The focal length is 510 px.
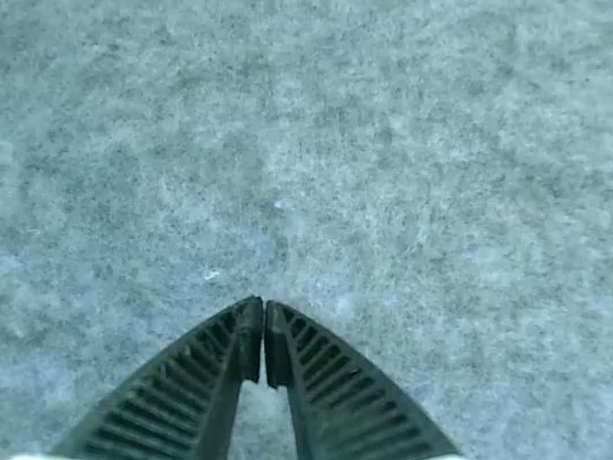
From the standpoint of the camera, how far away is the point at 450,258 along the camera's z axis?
15.0cm

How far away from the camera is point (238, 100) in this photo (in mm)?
167

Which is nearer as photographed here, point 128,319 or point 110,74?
point 128,319

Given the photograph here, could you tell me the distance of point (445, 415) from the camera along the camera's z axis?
0.140 meters

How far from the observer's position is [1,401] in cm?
14.6

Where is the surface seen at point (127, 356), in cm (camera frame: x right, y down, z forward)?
(-5.1, 3.6, 14.7)

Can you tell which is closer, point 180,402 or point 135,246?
point 180,402

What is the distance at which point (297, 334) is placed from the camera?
0.385ft

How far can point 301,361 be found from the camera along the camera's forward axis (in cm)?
10.7

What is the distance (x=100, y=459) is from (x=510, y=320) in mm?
111

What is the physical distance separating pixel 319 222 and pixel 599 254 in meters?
0.080

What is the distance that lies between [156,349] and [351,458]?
0.084 m

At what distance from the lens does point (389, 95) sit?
0.165 m

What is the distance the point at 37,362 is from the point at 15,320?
0.047 ft

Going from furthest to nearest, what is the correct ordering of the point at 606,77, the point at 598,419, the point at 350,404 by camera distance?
the point at 606,77, the point at 598,419, the point at 350,404

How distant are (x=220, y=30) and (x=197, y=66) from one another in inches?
0.62

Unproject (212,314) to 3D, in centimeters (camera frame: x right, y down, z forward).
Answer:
(-2.7, 2.4, 14.9)

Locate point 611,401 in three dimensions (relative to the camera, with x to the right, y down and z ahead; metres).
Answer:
(0.081, 0.045, 0.139)

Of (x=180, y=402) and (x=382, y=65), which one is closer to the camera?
(x=180, y=402)

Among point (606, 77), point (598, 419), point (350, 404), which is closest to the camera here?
point (350, 404)

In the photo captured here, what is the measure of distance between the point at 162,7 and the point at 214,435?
147mm

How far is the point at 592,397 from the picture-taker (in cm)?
13.9

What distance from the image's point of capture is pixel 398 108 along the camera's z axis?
0.163 meters
